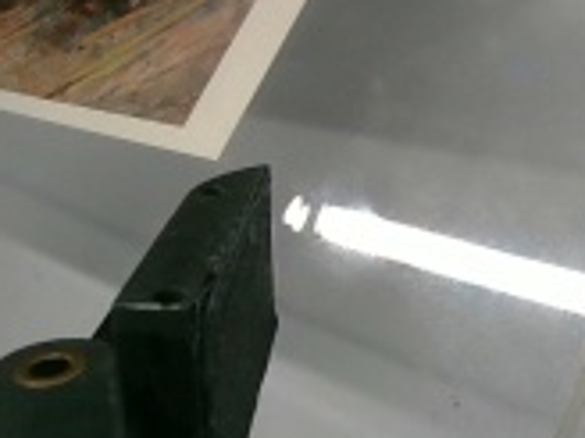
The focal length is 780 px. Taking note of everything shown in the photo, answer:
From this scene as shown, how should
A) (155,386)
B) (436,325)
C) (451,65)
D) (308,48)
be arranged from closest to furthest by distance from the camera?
1. (155,386)
2. (436,325)
3. (451,65)
4. (308,48)

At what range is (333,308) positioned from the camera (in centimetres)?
18.0

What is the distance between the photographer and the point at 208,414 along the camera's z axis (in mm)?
73

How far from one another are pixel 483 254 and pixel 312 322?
0.043 m

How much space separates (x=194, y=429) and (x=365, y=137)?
0.437ft

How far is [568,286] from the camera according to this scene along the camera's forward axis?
150mm

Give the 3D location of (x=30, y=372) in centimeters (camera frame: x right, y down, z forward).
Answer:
(-2.2, 1.3, 7.1)

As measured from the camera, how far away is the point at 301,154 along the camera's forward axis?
20.5cm

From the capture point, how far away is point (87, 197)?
0.250 meters

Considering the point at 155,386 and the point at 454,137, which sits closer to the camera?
the point at 155,386

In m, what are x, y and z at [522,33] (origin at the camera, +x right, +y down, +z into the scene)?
(0.059, -0.047, 0.190)

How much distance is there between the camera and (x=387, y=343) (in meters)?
0.169

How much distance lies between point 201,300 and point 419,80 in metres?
0.138

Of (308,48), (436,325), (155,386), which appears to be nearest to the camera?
(155,386)

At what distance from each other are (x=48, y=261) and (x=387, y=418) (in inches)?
5.11

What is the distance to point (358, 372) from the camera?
169 mm

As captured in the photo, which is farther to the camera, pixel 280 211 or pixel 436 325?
pixel 280 211

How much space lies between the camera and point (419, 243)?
0.574 feet

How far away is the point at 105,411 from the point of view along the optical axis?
6.4 cm

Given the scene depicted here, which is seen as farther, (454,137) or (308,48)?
(308,48)

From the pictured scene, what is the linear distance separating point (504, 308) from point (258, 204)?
80 millimetres

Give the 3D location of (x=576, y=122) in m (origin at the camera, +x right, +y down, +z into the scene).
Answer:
(0.065, -0.022, 0.170)

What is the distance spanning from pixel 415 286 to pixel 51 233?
0.131 m
